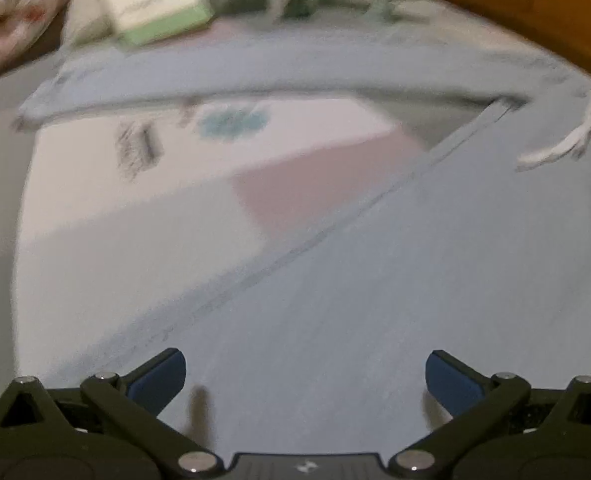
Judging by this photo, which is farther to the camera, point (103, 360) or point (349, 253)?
point (349, 253)

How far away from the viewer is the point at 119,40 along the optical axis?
1.993 feet

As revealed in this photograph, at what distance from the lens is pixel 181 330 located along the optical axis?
0.621 ft

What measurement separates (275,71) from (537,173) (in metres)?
0.333

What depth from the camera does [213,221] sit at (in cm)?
25.1

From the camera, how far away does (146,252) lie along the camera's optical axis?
229mm

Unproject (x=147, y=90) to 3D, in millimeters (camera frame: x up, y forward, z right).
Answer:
(192, 417, -188)

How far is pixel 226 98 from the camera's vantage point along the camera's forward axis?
0.390 meters

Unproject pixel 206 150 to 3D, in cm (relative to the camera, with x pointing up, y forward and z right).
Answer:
(8.0, 31.5, -7.9)

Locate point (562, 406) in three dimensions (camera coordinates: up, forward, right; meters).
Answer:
(-0.038, 0.064, 0.063)

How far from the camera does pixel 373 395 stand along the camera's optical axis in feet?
0.538

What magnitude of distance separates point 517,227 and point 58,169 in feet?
1.332

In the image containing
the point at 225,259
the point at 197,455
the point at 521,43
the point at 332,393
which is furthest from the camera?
the point at 521,43

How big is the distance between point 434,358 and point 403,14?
2.875 feet

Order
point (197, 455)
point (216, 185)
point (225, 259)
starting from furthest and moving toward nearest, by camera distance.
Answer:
point (216, 185) → point (225, 259) → point (197, 455)

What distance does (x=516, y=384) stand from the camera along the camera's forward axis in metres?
0.080

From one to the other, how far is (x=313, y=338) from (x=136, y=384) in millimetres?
105

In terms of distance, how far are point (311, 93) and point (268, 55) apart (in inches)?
5.74

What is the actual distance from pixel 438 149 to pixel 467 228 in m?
0.098

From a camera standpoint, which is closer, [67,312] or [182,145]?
[67,312]

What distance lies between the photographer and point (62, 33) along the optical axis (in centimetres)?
66.0

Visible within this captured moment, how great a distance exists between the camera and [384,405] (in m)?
0.160

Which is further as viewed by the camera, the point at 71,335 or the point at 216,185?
the point at 216,185
